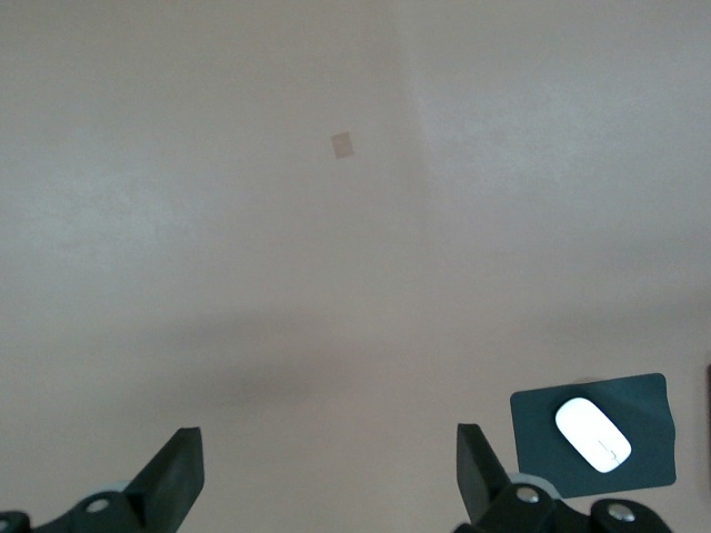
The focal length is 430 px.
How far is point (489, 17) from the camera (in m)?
0.523
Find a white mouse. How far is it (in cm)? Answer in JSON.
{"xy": [592, 435], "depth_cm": 55.1}
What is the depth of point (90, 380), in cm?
59.1
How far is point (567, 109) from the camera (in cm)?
53.2
